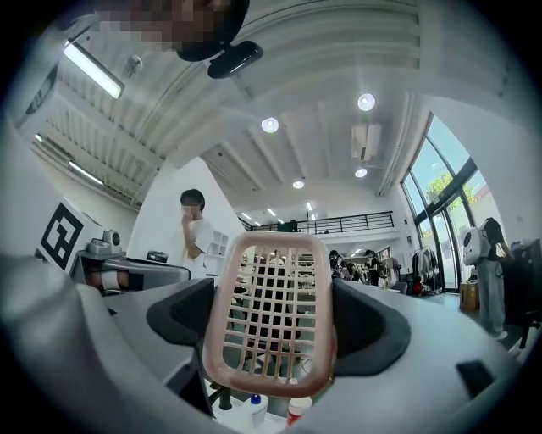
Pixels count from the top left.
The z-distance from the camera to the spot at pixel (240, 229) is 459 centimetres.
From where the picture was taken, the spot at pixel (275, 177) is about 677 centimetres away.
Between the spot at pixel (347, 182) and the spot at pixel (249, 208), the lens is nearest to the spot at pixel (347, 182).
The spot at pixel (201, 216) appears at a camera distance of 111 centimetres.
